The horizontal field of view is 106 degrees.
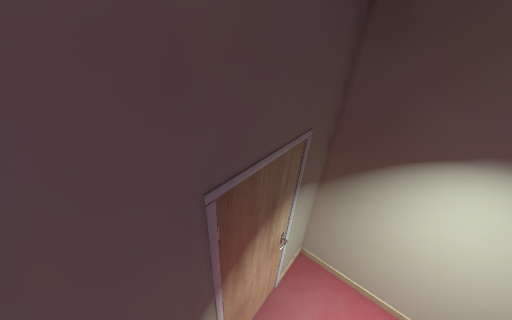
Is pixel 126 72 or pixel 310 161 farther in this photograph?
pixel 310 161

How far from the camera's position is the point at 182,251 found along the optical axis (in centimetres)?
72.9

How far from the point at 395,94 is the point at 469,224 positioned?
111.7 cm

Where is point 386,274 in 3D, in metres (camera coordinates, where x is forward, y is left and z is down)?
(2.053, -1.377, 1.208)

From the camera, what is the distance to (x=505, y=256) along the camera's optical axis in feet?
4.56

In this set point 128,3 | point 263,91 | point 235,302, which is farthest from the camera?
point 235,302

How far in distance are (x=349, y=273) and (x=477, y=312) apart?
103.5cm

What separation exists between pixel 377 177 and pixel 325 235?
40.49 inches

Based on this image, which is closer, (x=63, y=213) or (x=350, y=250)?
(x=63, y=213)

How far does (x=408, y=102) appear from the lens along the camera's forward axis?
4.613ft

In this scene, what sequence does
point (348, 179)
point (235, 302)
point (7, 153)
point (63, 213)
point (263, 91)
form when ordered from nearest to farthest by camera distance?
point (7, 153), point (63, 213), point (263, 91), point (235, 302), point (348, 179)

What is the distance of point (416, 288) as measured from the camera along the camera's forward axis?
6.240 ft

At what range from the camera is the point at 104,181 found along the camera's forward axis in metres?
0.43

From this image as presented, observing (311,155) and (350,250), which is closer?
(311,155)

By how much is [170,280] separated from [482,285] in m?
2.34

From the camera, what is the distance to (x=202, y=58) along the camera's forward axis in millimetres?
501

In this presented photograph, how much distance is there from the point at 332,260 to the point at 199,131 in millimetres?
2587

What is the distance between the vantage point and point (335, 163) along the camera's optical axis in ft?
6.37

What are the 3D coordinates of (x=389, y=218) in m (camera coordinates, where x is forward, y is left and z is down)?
(1.809, -1.242, 0.544)

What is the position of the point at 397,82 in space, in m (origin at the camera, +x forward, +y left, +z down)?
(1.402, -1.020, -0.559)

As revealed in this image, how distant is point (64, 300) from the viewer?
456 millimetres

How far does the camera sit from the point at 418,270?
1822 millimetres

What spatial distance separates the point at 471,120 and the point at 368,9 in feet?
3.23
